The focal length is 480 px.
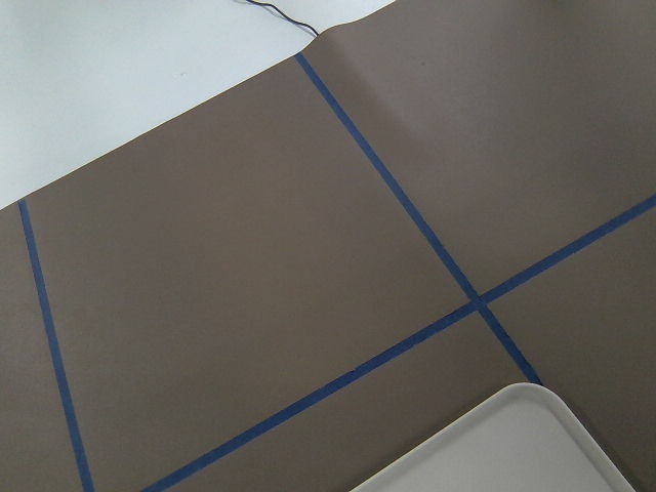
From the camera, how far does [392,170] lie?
1.727ft

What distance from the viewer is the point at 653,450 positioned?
37.6 cm

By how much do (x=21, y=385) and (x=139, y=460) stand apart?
16.4 centimetres

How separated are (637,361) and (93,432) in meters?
0.50

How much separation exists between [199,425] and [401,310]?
219 mm

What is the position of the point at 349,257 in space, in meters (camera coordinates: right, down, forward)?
(0.021, 0.009, 0.492)

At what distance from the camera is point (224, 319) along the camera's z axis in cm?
48.8

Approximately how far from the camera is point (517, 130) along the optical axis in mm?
520

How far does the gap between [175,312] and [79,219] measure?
0.19 m

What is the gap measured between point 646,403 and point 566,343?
74 mm

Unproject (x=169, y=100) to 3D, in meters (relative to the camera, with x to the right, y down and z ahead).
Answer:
(-0.258, -0.240, 0.775)

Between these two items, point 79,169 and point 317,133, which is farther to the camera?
point 79,169

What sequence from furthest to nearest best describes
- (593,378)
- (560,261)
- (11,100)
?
(11,100) → (560,261) → (593,378)

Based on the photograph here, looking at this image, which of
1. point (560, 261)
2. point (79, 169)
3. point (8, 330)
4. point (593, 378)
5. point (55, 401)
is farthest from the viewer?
point (79, 169)

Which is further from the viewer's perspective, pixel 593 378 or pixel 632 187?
pixel 632 187

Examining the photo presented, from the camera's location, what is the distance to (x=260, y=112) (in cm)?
59.4

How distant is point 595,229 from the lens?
1.506 feet

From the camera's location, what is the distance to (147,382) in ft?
1.55

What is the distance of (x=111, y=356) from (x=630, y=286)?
0.51 m

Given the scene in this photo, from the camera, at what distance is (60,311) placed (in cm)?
52.5

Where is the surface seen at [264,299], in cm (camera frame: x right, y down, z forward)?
(-6.5, 5.2, 48.8)

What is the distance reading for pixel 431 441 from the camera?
0.40 meters
